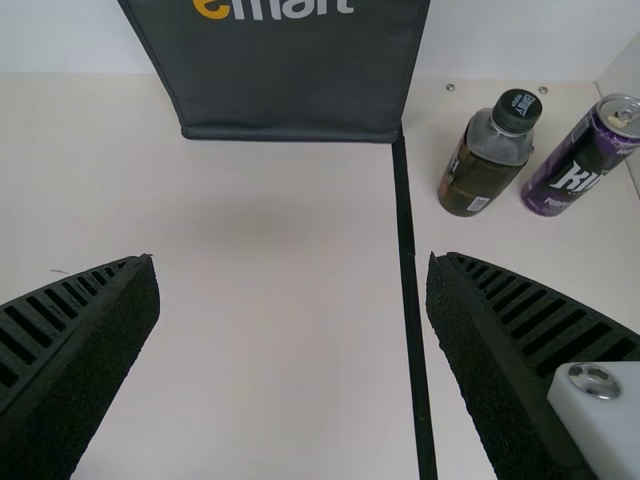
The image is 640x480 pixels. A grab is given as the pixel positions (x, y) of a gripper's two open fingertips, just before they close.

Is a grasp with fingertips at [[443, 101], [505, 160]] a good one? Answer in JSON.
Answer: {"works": false, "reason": "slips"}

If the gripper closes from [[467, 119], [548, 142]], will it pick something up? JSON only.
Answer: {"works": true}

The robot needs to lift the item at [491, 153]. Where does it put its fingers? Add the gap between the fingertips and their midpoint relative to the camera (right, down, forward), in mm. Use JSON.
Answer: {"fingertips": [[465, 118], [547, 147]], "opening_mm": 82, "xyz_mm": [179, -103, 378]}

